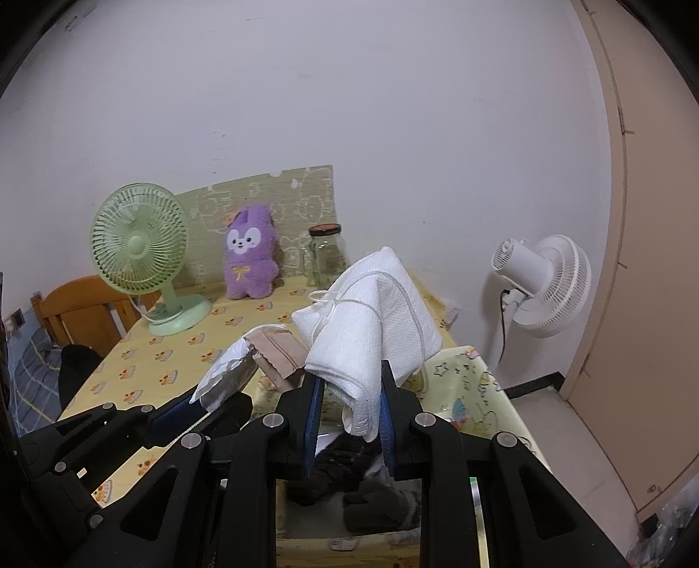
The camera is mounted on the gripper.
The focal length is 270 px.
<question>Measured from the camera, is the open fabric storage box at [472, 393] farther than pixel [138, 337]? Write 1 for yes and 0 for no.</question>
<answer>0</answer>
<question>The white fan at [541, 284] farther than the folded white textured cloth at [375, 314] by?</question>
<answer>Looks like 16.9 inches.</answer>
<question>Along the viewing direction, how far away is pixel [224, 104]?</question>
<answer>Around 19.1 inches.</answer>
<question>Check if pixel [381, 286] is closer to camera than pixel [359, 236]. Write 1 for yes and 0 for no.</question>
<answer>1</answer>
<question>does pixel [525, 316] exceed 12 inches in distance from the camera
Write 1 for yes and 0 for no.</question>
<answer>1</answer>
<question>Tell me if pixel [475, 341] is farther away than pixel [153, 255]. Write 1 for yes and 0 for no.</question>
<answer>1</answer>
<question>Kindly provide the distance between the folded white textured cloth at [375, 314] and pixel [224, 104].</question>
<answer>Close to 27.4 inches.</answer>
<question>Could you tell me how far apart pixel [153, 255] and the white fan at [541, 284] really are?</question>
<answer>Best guess: 33.5 inches.</answer>
